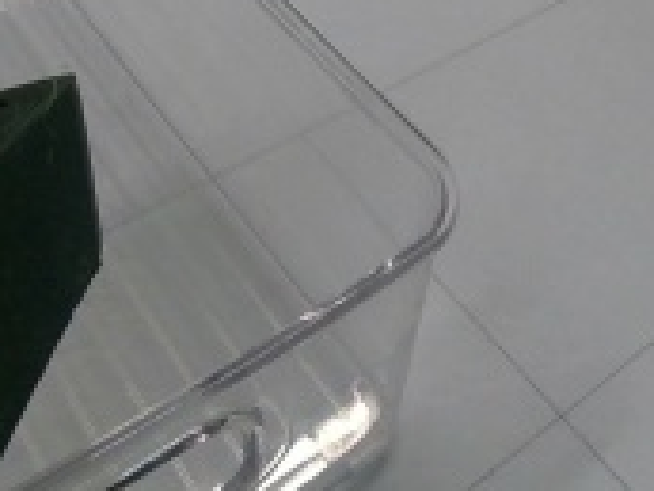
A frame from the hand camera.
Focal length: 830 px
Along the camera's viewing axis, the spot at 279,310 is 17.3 centimetres out.
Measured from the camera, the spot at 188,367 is 16.4 centimetres away.
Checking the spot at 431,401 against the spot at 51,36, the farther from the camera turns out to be the spot at 51,36.
